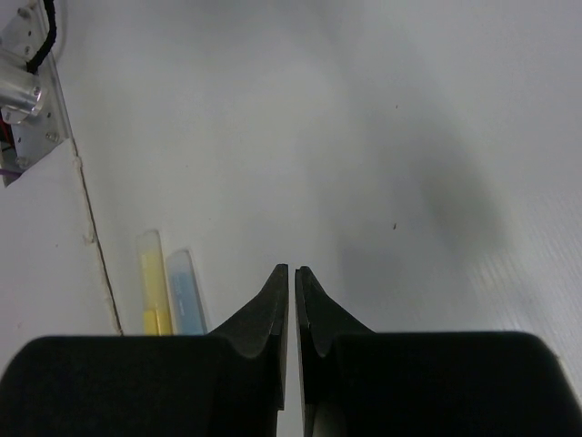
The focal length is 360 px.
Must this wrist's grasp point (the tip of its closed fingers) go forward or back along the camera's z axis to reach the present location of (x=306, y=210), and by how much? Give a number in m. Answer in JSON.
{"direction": "forward", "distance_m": 0.137}

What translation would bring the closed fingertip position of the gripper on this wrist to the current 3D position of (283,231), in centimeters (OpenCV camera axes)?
(-0.9, -1.4, 14.3)

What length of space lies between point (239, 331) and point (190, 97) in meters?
0.310

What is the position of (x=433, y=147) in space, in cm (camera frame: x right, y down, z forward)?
(9.5, -5.3, 25.0)

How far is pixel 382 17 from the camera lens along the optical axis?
27.1 centimetres

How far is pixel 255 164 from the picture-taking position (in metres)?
0.307

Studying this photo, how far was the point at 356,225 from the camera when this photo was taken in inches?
10.57

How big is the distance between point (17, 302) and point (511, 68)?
546mm

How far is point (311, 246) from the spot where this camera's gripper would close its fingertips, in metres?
0.134

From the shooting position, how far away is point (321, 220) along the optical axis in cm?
28.0

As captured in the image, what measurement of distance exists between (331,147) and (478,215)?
0.117 metres

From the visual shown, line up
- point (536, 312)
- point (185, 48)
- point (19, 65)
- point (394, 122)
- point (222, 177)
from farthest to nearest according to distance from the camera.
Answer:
1. point (19, 65)
2. point (185, 48)
3. point (222, 177)
4. point (394, 122)
5. point (536, 312)

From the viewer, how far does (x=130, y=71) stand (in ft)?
1.232

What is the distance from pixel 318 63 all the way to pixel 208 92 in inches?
4.29

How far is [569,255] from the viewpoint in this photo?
21.5cm

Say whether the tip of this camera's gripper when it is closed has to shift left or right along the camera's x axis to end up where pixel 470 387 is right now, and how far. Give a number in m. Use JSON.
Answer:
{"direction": "right", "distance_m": 0.018}

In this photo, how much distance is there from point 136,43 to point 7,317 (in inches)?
14.04

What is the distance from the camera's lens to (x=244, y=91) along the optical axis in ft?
1.039

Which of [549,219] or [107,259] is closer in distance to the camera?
[549,219]

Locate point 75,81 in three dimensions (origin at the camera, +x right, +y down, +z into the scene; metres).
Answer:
(-0.256, -0.163, 0.409)

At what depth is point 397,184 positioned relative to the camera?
25.8cm

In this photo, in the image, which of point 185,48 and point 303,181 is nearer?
point 303,181

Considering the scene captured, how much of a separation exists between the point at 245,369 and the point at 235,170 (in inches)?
11.19

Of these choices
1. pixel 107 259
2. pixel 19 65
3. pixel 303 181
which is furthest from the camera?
pixel 19 65

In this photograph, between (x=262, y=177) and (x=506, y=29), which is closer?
(x=506, y=29)

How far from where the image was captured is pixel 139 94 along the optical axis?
36.8cm

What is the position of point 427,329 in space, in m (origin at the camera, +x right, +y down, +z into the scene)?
(0.089, 0.073, 0.244)
